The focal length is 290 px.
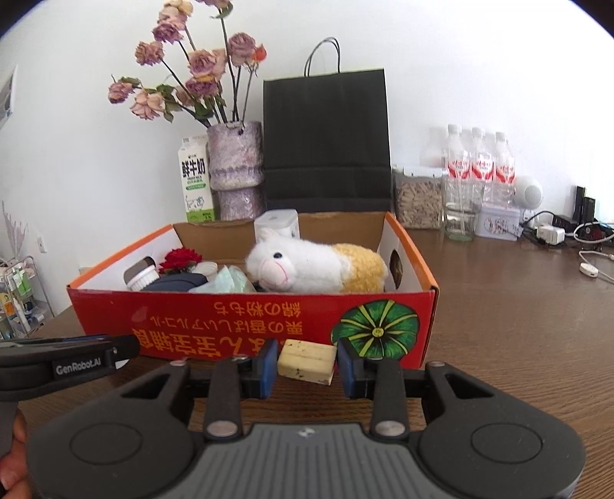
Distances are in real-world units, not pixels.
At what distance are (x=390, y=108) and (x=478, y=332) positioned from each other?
1.773 feet

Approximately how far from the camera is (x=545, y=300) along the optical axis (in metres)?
0.263

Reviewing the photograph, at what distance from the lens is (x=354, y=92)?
463 millimetres

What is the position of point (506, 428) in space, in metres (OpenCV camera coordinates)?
(0.046, 0.035, 0.047)

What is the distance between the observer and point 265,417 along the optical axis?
0.171 meters

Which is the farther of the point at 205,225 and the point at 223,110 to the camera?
the point at 223,110

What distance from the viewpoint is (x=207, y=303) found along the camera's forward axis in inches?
7.32

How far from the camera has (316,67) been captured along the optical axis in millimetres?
524

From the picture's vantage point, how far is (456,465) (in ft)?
0.133

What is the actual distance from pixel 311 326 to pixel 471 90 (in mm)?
673

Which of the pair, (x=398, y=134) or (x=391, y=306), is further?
(x=398, y=134)

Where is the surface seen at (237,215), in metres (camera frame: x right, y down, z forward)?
(-0.157, -0.139, 0.617)

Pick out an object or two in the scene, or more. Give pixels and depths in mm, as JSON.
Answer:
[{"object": "cream block", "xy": [306, 361], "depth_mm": 131}, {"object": "worktop", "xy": [518, 307], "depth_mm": 260}]

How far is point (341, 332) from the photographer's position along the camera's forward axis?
184 mm

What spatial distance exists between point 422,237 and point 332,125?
0.911ft

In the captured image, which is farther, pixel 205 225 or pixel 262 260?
pixel 205 225

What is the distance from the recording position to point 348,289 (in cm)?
22.9

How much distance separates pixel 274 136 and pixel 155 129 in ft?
1.409
